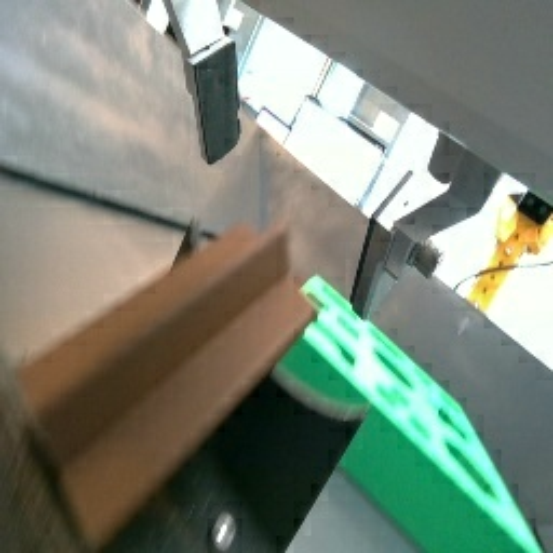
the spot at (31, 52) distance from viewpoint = 29 centimetres
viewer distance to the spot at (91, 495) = 9 centimetres
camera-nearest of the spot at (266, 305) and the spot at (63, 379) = The spot at (63, 379)
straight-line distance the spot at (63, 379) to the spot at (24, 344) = 10 centimetres
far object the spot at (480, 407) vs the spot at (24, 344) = The spot at (480, 407)
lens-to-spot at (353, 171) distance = 239 centimetres
